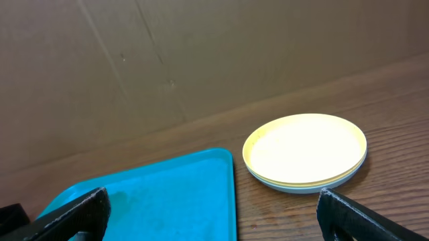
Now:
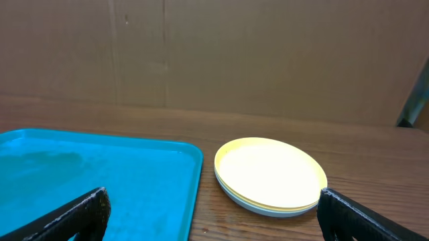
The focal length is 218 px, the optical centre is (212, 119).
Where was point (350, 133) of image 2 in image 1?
[380, 77]
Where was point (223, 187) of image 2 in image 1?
[259, 179]
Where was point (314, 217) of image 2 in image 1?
[364, 179]
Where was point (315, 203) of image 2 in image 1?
[359, 163]
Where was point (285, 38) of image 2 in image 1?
[272, 10]
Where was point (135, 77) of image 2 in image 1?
[150, 104]
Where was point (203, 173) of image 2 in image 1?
[237, 172]
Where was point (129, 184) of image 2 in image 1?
[173, 204]
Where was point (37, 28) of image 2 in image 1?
[57, 96]
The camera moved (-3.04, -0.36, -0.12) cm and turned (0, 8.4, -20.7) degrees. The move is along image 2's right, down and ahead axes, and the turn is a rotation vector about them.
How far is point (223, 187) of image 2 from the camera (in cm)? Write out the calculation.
Match in image 1: (259, 179)
Lens distortion: small
Corrected for the turn = (259, 179) rotated by (0, -8.4, 20.7) degrees = (203, 185)
Shift in x = 203 - 223 = -20 px
Pixels from centre = 203 - 212 = -9 px
Depth = (focal length * move right - pixels from centre * move ahead) / shift = (218 * (-3.04) - (-9) * (-0.12)) / (-20) = (-662.72 - 1.08) / (-20) = -663.8 / (-20) = 33.2 cm
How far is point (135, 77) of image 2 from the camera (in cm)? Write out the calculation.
Match in image 1: (150, 104)
Lens distortion: small
Corrected for the turn = (150, 104) rotated by (0, -8.4, 20.7) degrees = (124, 75)
Shift in x = 124 - 135 = -11 px
Pixels from centre = 124 - 212 = -88 px
Depth = (focal length * move right - pixels from centre * move ahead) / shift = (218 * (-3.04) - (-88) * (-0.12)) / (-11) = (-662.72 - 10.56) / (-11) = -673.28 / (-11) = 61.2 cm
